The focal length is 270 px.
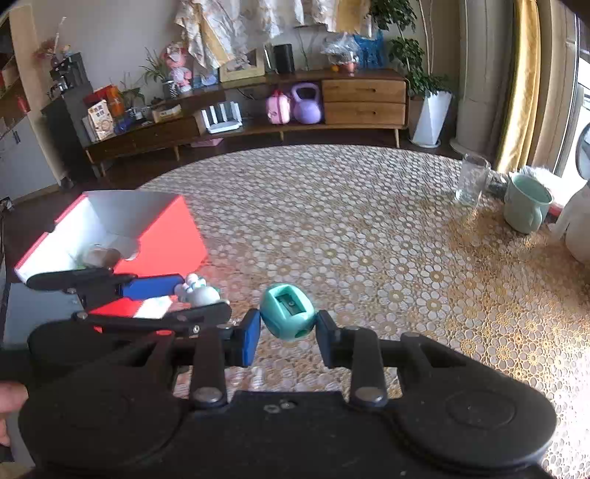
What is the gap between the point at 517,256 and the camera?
1.029ft

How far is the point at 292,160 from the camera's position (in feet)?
1.89

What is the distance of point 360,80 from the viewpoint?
132.4 cm

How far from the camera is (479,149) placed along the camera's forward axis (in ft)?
4.51

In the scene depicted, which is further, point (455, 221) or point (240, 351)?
point (455, 221)

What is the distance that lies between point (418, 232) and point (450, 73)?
164.5cm

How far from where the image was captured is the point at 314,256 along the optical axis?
37.0cm

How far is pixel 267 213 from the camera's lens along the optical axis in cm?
45.2

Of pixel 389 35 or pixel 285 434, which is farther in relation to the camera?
pixel 389 35

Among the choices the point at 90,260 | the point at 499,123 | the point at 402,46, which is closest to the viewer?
the point at 90,260

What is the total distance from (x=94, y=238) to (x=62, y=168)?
2.69 m

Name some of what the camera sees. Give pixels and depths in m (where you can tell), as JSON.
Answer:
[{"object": "clear glass", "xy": [471, 179]}, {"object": "pale green mug", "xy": [527, 203]}, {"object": "teal pencil sharpener", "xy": [288, 311], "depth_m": 0.141}, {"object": "red box", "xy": [162, 231], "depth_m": 0.302}, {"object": "astronaut", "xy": [197, 290], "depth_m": 0.207}]

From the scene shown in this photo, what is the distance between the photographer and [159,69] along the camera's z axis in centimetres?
157.1

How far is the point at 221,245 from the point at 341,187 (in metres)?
0.23

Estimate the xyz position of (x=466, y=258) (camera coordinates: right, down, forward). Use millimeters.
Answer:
(248, 10, 330)

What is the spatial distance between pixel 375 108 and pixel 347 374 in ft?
5.23

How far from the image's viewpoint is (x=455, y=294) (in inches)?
11.54

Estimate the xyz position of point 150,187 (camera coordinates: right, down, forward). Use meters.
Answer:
(-0.339, -0.154, 0.595)
